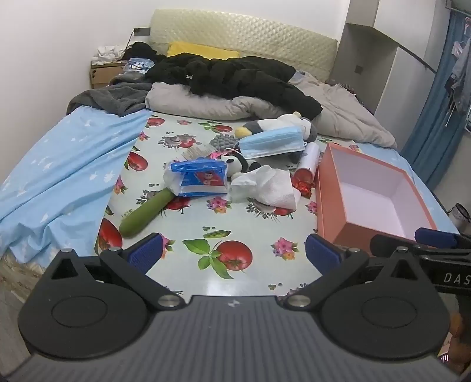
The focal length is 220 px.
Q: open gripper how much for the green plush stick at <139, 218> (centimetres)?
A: approximately 3.7 centimetres
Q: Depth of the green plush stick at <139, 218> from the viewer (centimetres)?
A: approximately 40.3 centimetres
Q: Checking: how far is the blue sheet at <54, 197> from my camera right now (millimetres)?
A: approximately 392 millimetres
